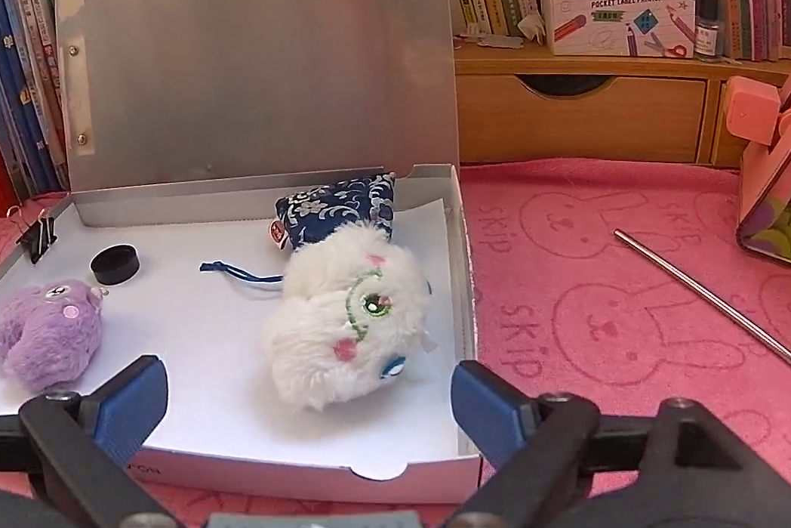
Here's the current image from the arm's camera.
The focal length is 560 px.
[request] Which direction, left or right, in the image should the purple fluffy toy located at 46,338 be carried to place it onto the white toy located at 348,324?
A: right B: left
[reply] A: right
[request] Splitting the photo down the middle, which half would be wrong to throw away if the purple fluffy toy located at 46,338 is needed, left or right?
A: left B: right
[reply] A: left
